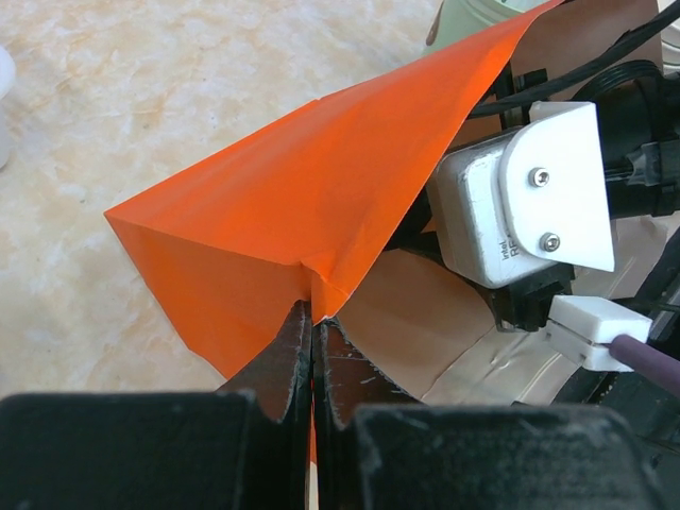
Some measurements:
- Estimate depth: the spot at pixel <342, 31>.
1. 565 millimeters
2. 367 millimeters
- 1. 565 millimeters
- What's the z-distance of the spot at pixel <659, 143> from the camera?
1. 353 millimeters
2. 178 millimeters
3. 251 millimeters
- 2. 178 millimeters
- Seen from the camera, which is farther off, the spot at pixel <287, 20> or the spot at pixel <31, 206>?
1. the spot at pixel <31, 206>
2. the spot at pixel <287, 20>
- 2. the spot at pixel <287, 20>
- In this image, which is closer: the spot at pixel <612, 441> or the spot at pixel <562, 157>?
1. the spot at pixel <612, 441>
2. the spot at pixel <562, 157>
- 1. the spot at pixel <612, 441>
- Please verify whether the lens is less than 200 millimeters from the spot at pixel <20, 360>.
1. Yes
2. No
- 2. No
